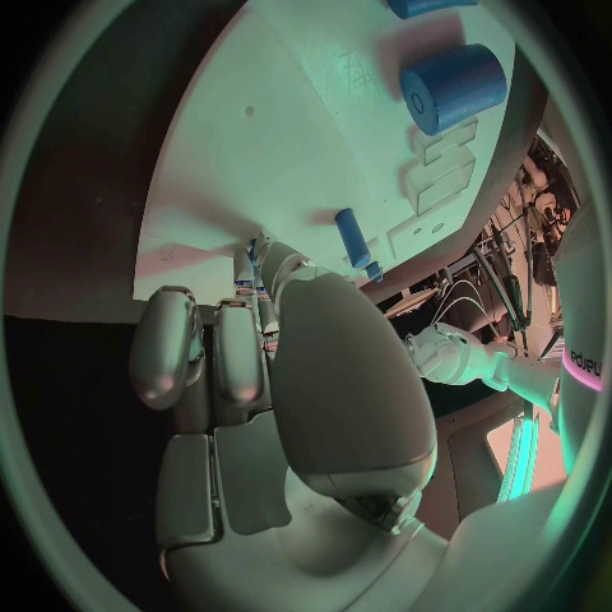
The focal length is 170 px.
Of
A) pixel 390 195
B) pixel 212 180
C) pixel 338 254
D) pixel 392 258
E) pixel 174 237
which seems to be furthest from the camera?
pixel 392 258

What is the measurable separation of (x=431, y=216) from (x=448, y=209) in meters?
0.038

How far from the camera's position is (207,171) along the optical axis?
2.84 inches

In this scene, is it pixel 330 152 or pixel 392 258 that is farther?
pixel 392 258

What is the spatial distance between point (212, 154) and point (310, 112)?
0.055m

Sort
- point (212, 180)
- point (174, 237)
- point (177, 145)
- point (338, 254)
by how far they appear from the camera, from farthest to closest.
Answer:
point (338, 254) → point (174, 237) → point (212, 180) → point (177, 145)

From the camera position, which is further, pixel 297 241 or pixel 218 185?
pixel 297 241

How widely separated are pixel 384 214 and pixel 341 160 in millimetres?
92

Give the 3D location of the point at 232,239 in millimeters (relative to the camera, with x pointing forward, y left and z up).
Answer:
(123, 53, 41)

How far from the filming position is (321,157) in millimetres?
95

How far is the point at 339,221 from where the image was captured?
130mm

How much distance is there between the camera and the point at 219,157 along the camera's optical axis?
6.9 centimetres

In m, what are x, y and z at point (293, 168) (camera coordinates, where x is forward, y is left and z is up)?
(0.094, 0.005, 0.068)

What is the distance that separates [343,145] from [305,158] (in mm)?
28

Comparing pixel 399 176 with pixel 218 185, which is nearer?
pixel 218 185

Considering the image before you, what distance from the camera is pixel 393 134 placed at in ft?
0.288

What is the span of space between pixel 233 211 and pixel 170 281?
9.5 centimetres

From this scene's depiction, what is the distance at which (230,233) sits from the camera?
117 millimetres

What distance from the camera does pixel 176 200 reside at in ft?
0.254

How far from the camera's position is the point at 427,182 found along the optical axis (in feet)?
0.366

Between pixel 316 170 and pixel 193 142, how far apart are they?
0.076m

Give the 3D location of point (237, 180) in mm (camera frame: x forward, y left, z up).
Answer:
(85, 36, 57)

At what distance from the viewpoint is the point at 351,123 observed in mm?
80
